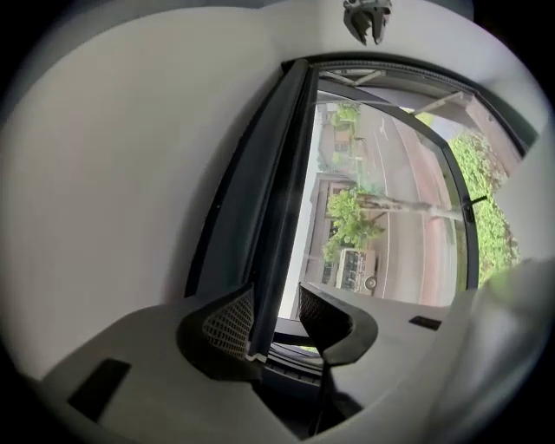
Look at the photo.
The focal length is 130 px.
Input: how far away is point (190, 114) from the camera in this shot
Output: Approx. 142 mm
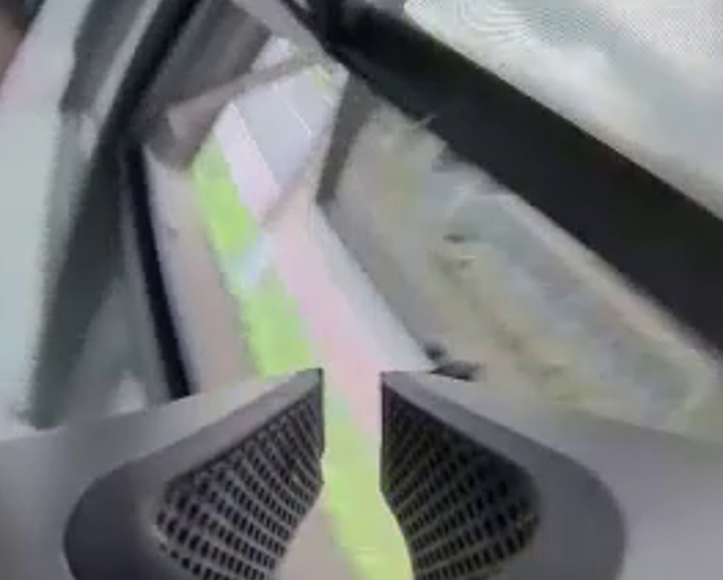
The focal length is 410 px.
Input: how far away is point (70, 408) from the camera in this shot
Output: Approx. 933 mm
